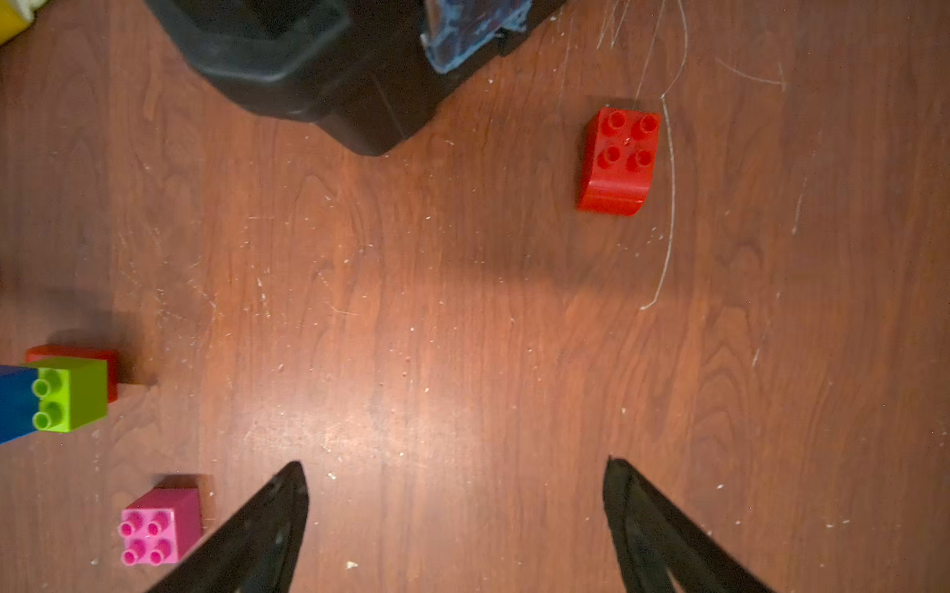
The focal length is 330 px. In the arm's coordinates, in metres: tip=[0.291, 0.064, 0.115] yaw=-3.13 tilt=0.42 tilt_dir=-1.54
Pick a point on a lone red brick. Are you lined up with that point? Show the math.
Lone red brick: pixel (616, 158)
Spot straight below the gripper: (462, 368)
Error right in the image: about 0.082 m
Error up in the image: about 0.113 m
Image right, in the arm's axes = (cos(yaw), sin(yaw)) = (cos(-3.13), sin(-3.13)) = (-1.000, -0.012)
Image up, in the arm's axes = (-sin(yaw), cos(yaw)) = (0.012, -1.000)
Move = error right * image right + error up * image up = 0.082 * (-1.000, -0.012) + 0.113 * (0.012, -1.000) = (-0.081, -0.114) m
New position = tip + move = (0.291, 0.064) + (-0.081, -0.114) = (0.210, -0.050) m
Distance to move = sqrt((-0.081)^2 + (-0.114)^2) = 0.140 m
Lined up (within 0.02 m)? 0.140 >= 0.02, so no
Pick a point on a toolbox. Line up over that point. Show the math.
Toolbox: pixel (318, 65)
Spot straight below the gripper: (462, 368)
Error right in the image: about -0.040 m
Error up in the image: about 0.108 m
Image right, in the arm's axes = (cos(yaw), sin(yaw)) = (cos(-3.13), sin(-3.13)) = (-1.000, -0.012)
Image up, in the arm's axes = (-sin(yaw), cos(yaw)) = (0.012, -1.000)
Move = error right * image right + error up * image up = -0.040 * (-1.000, -0.012) + 0.108 * (0.012, -1.000) = (0.041, -0.108) m
New position = tip + move = (0.291, 0.064) + (0.041, -0.108) = (0.332, -0.044) m
Distance to move = sqrt(0.041^2 + (-0.108)^2) = 0.116 m
Lined up already (within 0.02 m)? 0.116 >= 0.02, so no
